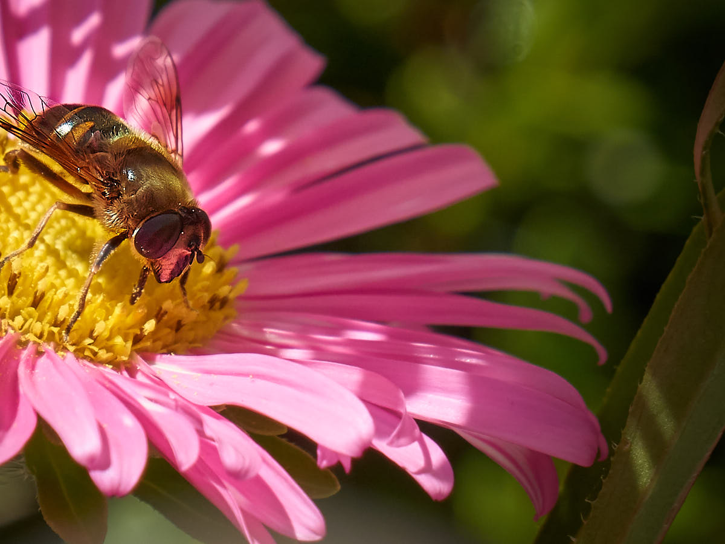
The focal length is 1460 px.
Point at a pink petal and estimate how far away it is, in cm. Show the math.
Position in the image: (449, 383)
Edges: (229, 325), (600, 436)
Size in pixels = √((600 - 229)² + (436 - 325)²) = 387 px
True size ≈ 1.9 cm
Depth = focal length × true size / size in pixels = 1460 × 1.9 / 387 = 7.2 cm
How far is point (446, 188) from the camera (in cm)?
9.2
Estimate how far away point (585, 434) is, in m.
0.069
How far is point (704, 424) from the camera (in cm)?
6.1
